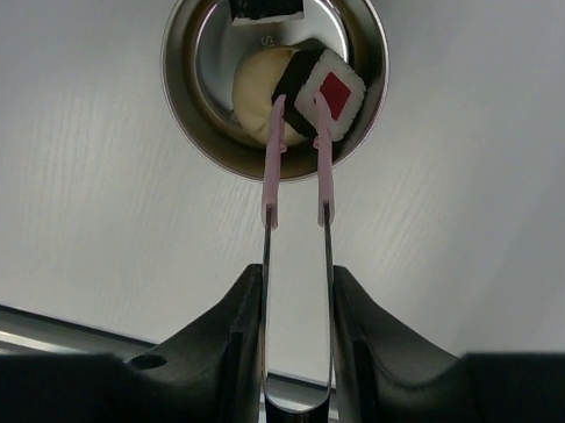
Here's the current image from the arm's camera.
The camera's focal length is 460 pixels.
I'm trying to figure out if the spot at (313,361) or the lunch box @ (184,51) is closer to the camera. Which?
the lunch box @ (184,51)
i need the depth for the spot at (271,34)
26.8 centimeters
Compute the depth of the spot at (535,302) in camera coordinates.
37.4 centimeters
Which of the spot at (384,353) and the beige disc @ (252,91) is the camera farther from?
the beige disc @ (252,91)
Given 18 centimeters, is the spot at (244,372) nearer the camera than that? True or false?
true
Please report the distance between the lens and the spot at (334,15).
26.2 centimeters
